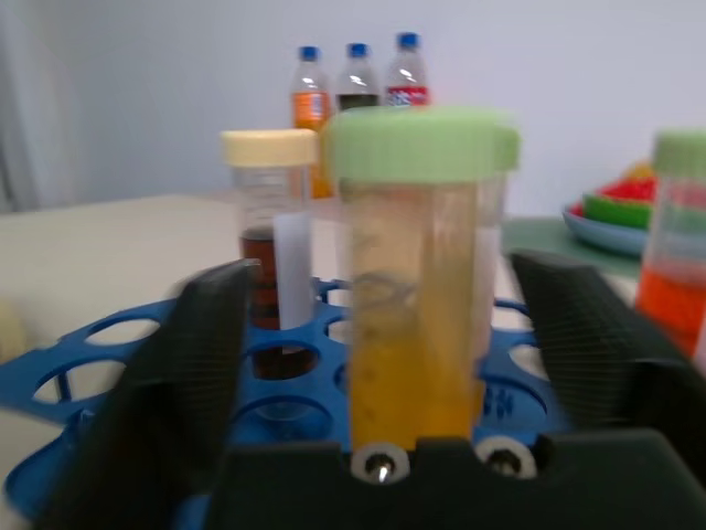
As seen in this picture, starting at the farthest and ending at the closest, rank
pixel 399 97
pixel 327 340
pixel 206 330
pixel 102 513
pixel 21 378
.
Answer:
pixel 399 97, pixel 327 340, pixel 21 378, pixel 206 330, pixel 102 513

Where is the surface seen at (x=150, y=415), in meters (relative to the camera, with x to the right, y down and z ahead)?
(-0.030, 0.023, 0.066)

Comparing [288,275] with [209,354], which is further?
[288,275]

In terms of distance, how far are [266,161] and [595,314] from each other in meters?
0.116

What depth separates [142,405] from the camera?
64mm

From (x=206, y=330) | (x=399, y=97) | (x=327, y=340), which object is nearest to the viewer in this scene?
(x=206, y=330)

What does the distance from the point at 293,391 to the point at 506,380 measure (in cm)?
6.9

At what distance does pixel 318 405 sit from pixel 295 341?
4.1 centimetres

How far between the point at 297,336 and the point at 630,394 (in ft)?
0.397

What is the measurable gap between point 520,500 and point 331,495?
20 millimetres

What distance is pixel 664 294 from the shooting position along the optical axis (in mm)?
142

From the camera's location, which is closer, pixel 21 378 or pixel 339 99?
pixel 21 378

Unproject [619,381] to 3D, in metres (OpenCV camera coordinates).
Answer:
(0.041, 0.018, 0.066)

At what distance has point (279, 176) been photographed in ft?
0.514

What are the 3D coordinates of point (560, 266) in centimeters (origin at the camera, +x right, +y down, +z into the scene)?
(4.2, 0.1, 8.7)

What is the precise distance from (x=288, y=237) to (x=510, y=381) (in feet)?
0.301

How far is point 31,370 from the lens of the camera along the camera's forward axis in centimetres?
13.6

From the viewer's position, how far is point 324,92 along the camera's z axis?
732 mm

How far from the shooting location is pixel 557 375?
82 mm

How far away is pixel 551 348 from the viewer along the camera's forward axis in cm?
8.5

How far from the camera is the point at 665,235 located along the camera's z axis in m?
0.140

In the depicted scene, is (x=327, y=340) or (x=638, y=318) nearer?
(x=638, y=318)

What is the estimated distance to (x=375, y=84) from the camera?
2.248 feet
